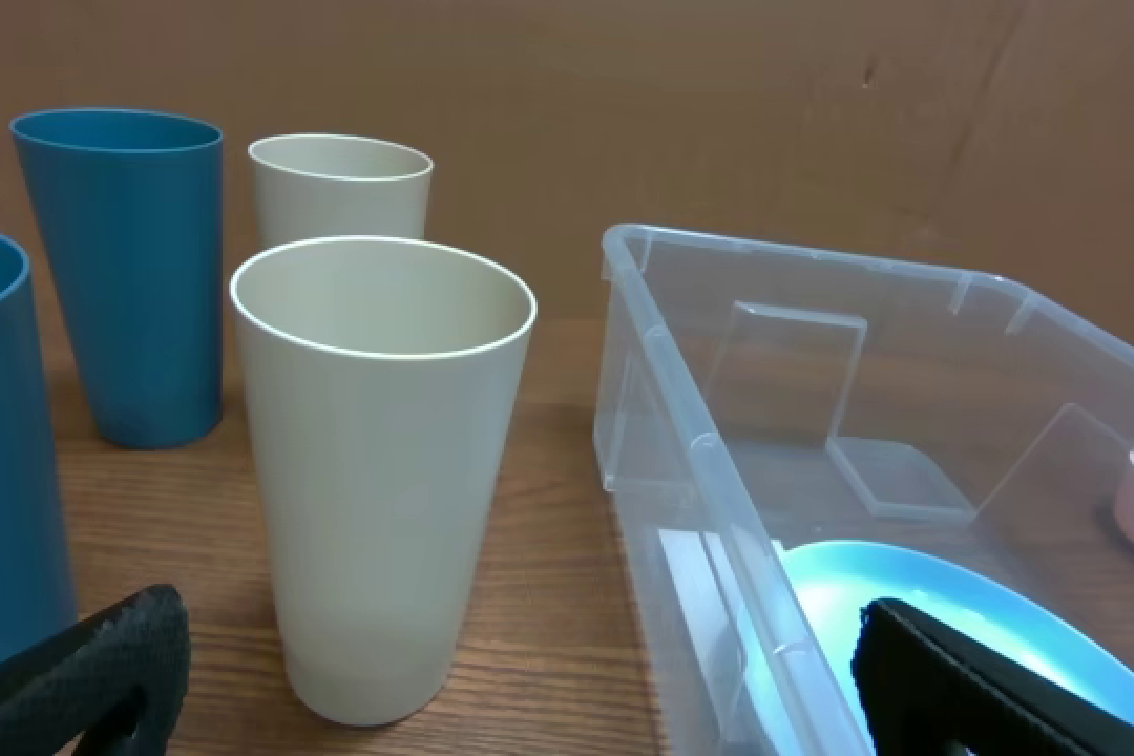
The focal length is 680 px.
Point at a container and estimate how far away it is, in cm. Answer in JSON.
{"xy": [857, 397], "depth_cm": 47.2}
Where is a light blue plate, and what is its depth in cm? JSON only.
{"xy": [849, 574], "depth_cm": 32.6}
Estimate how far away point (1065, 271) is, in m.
0.621
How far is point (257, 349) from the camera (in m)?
0.177
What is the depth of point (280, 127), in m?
0.532
